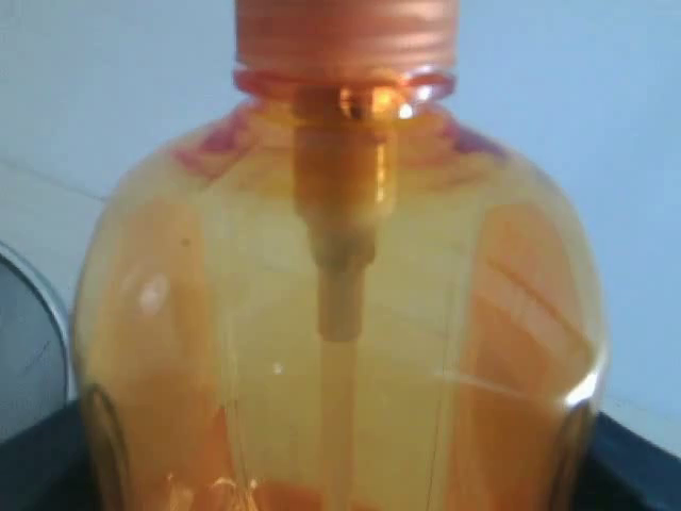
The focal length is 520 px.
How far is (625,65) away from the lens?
37.5 cm

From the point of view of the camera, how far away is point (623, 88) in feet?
1.257

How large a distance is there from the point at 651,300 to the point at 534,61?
247 mm

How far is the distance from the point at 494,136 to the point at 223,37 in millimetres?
216

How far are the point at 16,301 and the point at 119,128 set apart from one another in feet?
0.785

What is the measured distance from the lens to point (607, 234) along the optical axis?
441mm

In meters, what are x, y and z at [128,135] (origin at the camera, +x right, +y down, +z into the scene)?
(-0.170, -0.080, 0.427)

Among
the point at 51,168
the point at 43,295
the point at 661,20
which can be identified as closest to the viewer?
the point at 43,295

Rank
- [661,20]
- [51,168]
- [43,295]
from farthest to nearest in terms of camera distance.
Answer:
[51,168] > [661,20] > [43,295]

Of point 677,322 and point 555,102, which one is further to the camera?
point 677,322

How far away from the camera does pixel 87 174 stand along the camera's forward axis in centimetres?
44.5

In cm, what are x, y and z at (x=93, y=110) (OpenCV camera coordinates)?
(-19.4, -9.8, 41.8)

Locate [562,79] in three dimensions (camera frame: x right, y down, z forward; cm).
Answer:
(16.2, -11.2, 38.3)

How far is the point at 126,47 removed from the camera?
393 mm

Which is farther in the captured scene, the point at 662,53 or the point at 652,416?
the point at 652,416

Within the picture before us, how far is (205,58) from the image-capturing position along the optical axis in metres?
0.393

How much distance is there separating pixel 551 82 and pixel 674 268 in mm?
204

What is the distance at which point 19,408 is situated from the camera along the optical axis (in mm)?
188

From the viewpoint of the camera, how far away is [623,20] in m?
0.361

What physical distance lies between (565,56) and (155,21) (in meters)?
0.295

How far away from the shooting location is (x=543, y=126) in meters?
0.401

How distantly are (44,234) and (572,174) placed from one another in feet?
1.316
